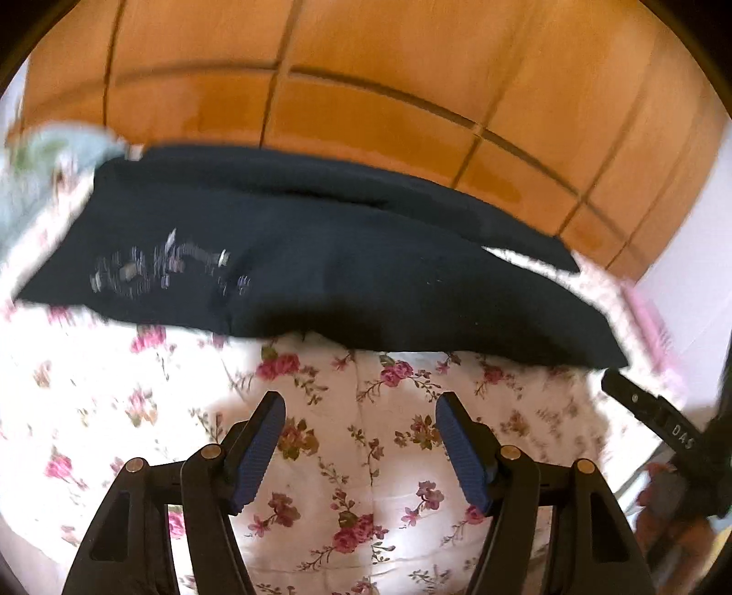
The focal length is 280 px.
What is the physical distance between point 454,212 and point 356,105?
0.875 ft

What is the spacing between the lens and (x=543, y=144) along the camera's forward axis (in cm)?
42.7

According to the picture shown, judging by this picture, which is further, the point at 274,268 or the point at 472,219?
the point at 472,219

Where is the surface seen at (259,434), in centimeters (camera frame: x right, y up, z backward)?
(-3.4, -3.8, -8.6)

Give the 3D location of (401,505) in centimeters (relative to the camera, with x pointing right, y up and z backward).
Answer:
(2.5, -11.1, -14.1)

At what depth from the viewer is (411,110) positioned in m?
0.398

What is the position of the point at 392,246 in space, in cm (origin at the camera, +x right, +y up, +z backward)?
(3.3, 7.7, -28.5)

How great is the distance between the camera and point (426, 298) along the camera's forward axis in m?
0.252

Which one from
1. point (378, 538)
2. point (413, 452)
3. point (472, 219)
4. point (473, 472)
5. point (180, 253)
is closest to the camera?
point (473, 472)

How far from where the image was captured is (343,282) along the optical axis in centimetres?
23.1

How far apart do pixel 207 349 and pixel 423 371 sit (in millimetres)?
158

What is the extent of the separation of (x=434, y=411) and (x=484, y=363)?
0.260ft

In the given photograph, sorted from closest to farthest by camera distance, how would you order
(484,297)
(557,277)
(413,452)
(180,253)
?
1. (413,452)
2. (180,253)
3. (484,297)
4. (557,277)

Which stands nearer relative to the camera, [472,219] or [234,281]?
[234,281]

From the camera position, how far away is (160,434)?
0.405 ft

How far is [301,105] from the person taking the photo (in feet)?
1.239

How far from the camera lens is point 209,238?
21.6 cm

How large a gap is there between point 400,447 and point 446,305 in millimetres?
142

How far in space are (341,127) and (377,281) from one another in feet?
1.186

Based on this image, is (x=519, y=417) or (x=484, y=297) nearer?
(x=519, y=417)

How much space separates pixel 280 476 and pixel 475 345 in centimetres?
19.2

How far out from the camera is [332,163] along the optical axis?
33.3 centimetres

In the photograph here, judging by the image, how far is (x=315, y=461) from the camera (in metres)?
0.146
